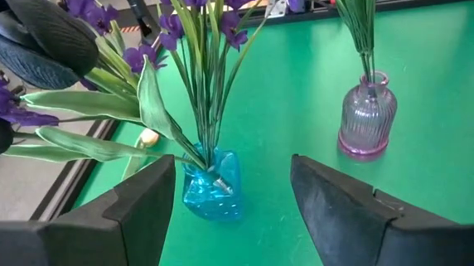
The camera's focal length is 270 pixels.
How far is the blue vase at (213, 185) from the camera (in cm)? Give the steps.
Physical size ≈ 6.7 cm
Edge pixels: (184, 188), (240, 183)
Apparent size = √((240 - 184)² + (188 - 183)²) = 56 px
Depth = focal length · physical size / apparent size = 270 · 6.7 / 56 = 32.3 cm
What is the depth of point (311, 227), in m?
0.089
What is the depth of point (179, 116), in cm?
54.1
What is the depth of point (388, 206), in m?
0.064
